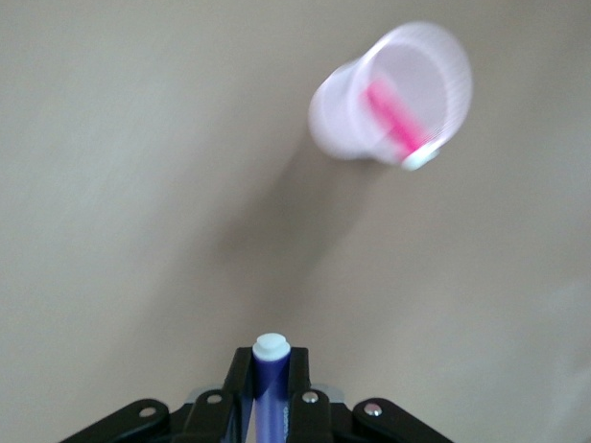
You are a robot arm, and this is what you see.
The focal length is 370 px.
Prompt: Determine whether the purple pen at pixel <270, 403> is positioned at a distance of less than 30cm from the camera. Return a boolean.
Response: true

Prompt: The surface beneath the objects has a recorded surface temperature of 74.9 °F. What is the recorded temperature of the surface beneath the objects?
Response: 74.9 °F

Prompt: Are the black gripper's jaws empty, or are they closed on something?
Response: The jaws are closed on an object.

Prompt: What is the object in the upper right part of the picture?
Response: A white cup

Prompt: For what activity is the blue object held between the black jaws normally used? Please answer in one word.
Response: Writing

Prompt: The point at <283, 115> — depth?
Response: ~33.1cm

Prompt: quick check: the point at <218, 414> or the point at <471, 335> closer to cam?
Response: the point at <218, 414>

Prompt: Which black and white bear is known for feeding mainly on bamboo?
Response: The giant panda

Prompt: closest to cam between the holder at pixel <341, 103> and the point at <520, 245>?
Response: the holder at pixel <341, 103>

